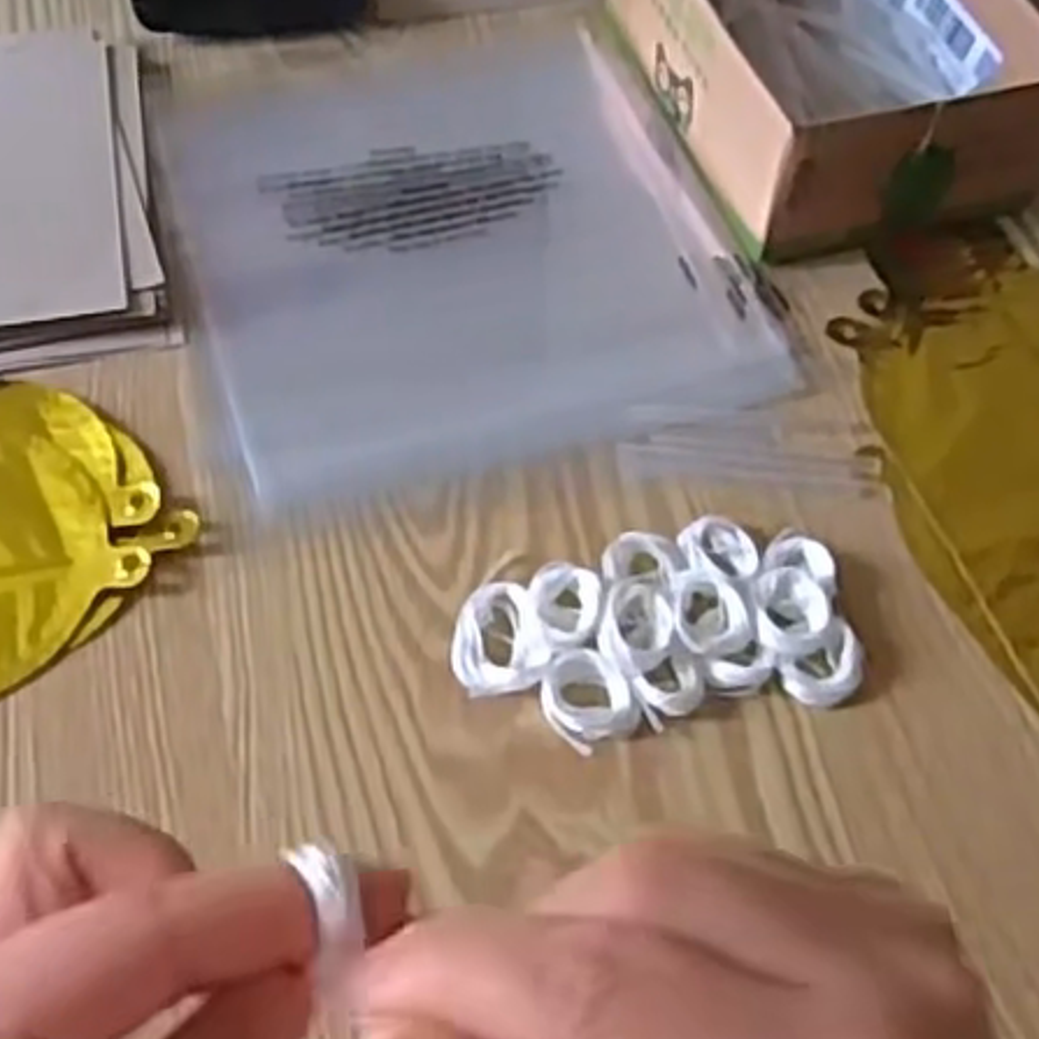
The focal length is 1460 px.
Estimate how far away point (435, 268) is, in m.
0.586
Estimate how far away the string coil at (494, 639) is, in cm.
45.8
